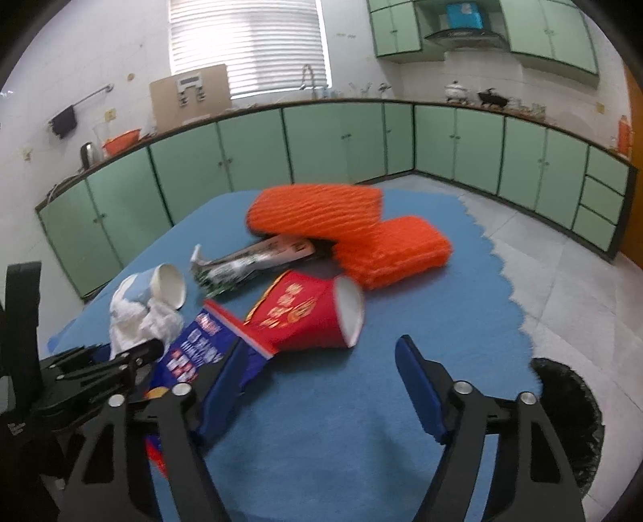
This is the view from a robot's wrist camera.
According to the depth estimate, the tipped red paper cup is sixteen centimetres from the camera.
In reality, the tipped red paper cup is nine centimetres wide.
